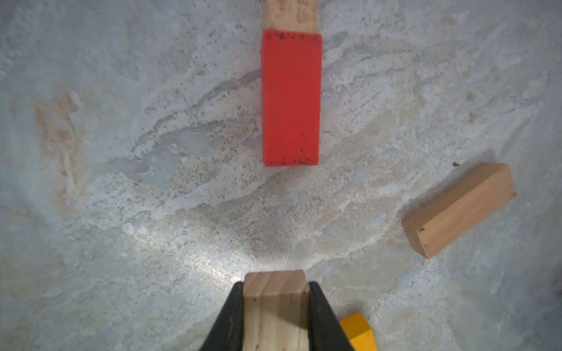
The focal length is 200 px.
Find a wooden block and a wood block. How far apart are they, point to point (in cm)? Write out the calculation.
Wooden block: at (484, 190), depth ≈ 12.9 cm
Wood block: at (291, 15), depth ≈ 9.1 cm
Offset in the image plane ≈ 15.2 cm
Depth offset = 12.9 − 9.1 = 3.8 cm
Straight-line distance = √(offset in the image plane² + depth offset²) = √(15.2² + 3.8²) = 15.7 cm
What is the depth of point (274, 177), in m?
0.117
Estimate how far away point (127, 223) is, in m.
0.109
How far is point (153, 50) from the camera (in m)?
0.097
